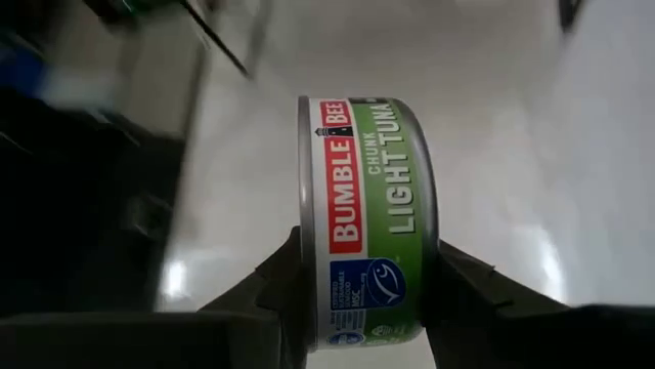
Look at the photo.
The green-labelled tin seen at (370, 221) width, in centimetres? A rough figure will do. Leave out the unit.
3
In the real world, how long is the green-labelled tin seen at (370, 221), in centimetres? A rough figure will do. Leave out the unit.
7
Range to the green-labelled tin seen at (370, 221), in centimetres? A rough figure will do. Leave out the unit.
8
